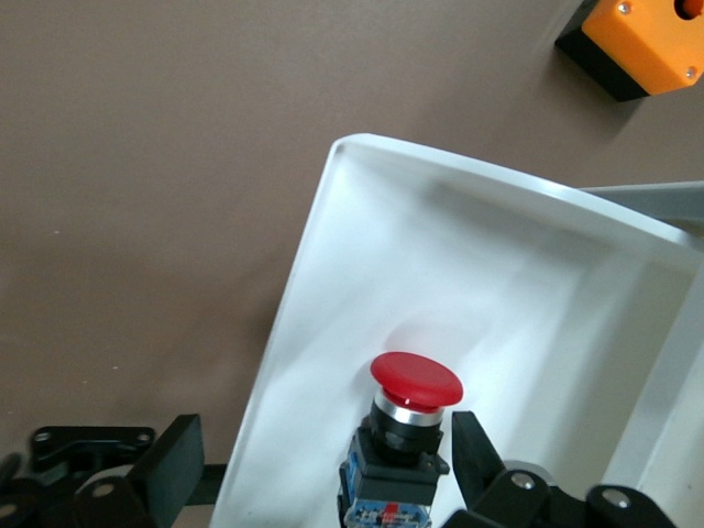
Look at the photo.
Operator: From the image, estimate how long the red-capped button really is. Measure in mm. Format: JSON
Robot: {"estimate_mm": 36}
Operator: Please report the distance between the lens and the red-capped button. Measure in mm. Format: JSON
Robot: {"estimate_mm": 164}
